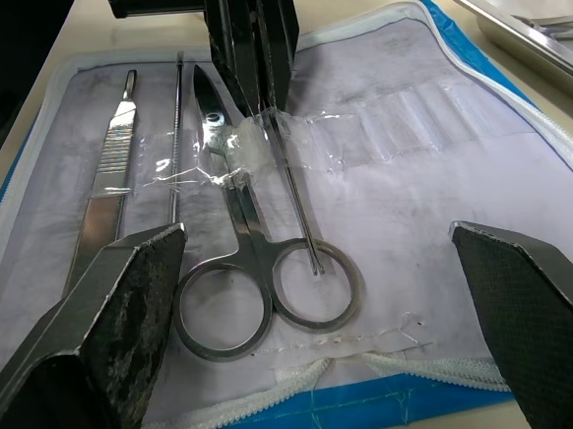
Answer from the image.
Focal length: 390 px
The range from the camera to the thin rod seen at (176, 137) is 13.1 cm.
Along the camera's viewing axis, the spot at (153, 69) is 15.9 cm out.
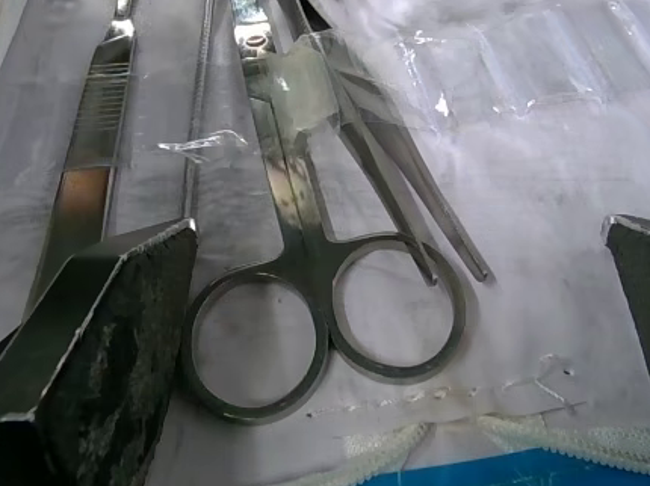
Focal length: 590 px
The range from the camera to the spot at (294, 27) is 14.4 cm.
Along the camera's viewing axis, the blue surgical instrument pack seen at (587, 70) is 12.9 cm out.
